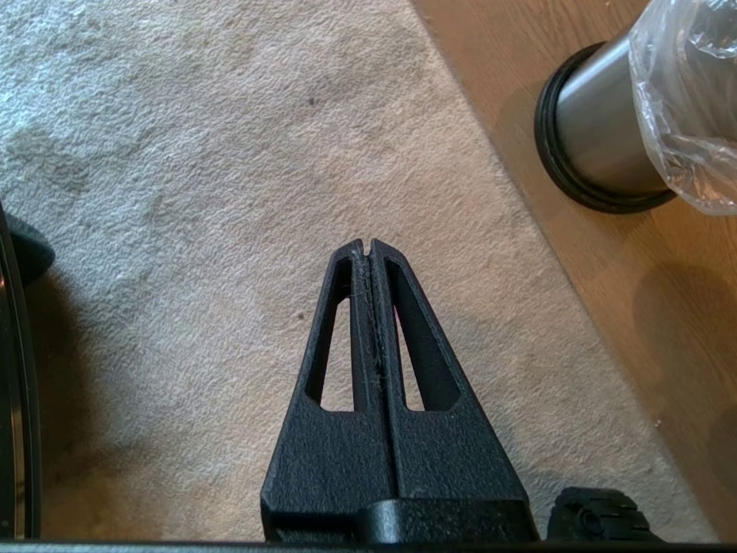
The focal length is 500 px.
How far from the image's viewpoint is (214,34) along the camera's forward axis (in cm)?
66.2

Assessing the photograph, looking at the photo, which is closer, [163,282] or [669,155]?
[669,155]

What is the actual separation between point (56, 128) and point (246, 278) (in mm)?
320

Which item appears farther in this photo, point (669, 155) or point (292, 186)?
point (292, 186)

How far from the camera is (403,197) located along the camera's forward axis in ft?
2.21

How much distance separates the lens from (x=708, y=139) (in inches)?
17.52

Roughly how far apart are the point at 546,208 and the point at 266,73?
415 millimetres

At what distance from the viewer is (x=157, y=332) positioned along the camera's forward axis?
625 millimetres

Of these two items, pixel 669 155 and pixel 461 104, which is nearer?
pixel 669 155

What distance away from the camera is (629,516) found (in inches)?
21.78

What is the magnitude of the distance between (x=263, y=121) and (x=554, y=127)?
38.3 centimetres

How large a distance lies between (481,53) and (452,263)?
0.956 ft

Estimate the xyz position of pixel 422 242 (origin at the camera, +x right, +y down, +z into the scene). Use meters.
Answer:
(0.069, -0.044, 0.672)

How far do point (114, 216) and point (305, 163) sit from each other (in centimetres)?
25.9

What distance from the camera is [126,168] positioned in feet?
2.08

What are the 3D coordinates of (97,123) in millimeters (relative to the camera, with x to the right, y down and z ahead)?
(-358, -202, 635)

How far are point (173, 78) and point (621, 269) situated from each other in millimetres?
649

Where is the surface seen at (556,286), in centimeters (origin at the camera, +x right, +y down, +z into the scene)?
(24.5, 1.3, 68.8)

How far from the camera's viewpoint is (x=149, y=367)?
621 millimetres

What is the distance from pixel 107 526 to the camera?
1.976 feet

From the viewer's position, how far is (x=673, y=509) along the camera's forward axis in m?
0.69
